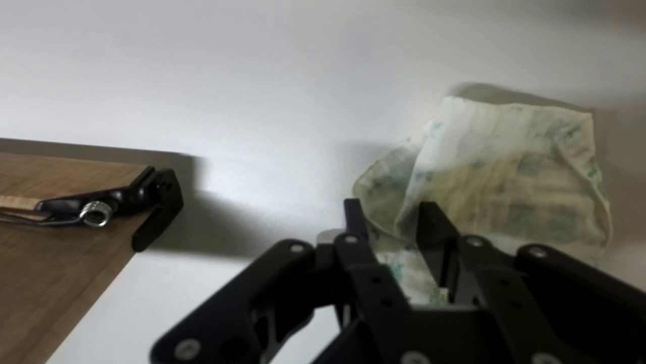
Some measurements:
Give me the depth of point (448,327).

The camera is 3.5 inches from point (448,327).

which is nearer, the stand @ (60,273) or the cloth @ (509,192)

Pretty sure it's the stand.

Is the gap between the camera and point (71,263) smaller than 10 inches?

Yes

